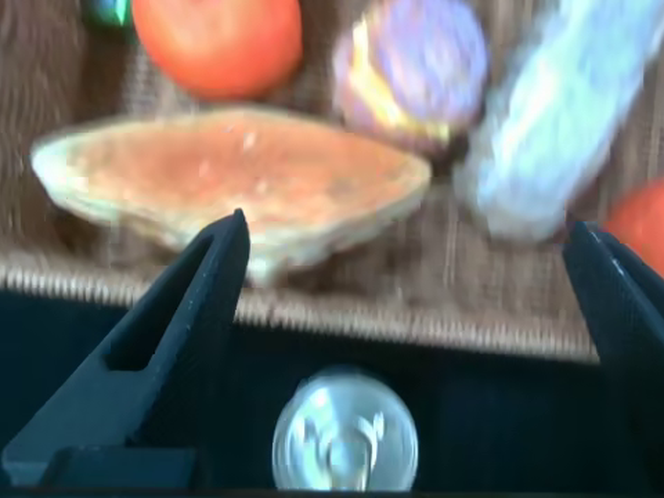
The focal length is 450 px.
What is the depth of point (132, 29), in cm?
23.5
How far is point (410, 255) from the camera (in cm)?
24.7
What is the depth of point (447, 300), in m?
0.247
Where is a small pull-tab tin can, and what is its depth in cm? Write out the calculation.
Location: (346, 441)
Edges: (275, 430), (415, 430)
Apparent size = 415 - 275 = 140 px
Real size ≈ 6.5 cm
Distance = focal length * real size / apparent size = 450 * 6.5 / 140 = 20.9 cm
